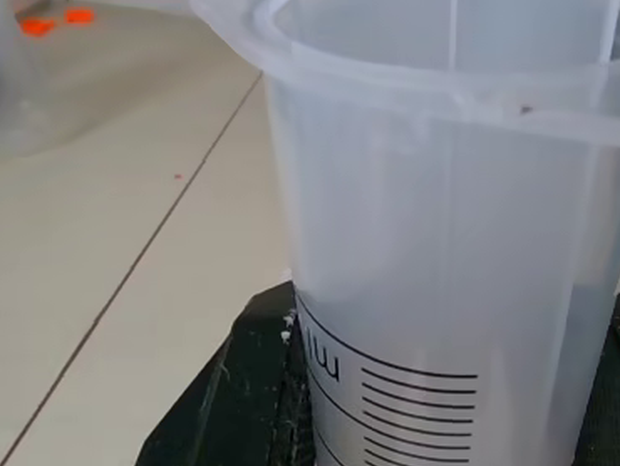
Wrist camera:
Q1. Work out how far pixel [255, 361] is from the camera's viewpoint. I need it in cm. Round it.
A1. 7 centimetres.

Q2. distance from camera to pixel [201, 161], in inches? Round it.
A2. 20 inches or so.

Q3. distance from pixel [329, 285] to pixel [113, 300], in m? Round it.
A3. I'd say 0.32 metres.

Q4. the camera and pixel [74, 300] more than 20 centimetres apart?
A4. Yes

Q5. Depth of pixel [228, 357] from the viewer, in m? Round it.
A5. Looks like 0.07 metres.

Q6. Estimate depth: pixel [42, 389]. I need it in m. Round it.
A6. Pixel [42, 389] sits about 0.31 metres away.

